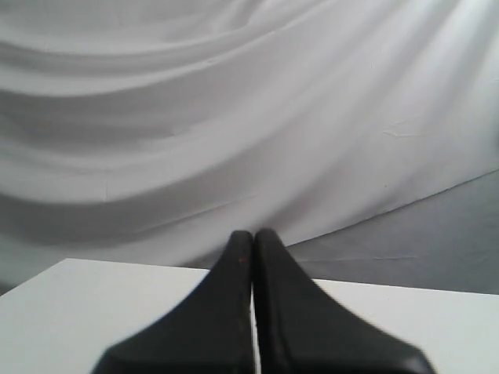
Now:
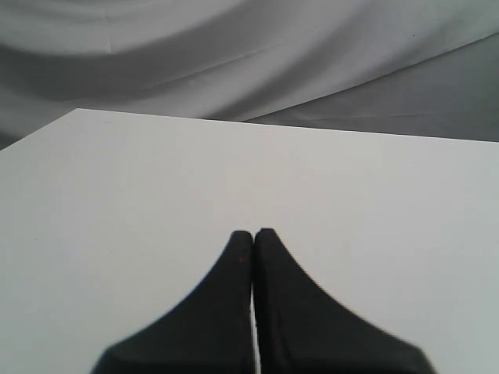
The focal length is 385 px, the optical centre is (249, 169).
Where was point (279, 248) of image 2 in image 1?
on the gripper
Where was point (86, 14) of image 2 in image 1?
[88, 167]
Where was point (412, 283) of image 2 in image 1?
out of view
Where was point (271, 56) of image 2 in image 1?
[257, 202]
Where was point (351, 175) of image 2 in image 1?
hidden
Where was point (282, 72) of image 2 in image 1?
[268, 216]
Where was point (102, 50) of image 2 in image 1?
[98, 198]
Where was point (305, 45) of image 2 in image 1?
[288, 192]
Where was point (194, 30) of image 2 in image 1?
[187, 180]
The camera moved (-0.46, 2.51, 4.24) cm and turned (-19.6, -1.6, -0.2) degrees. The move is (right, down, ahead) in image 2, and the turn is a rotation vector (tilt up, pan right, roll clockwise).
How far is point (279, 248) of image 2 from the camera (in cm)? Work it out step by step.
Same point in image 1: it moves with the camera, so can't triangulate
Depth ≈ 10.2 cm
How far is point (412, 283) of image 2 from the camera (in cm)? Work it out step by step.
Same point in image 1: out of view, so can't triangulate
Depth ≈ 38.5 cm
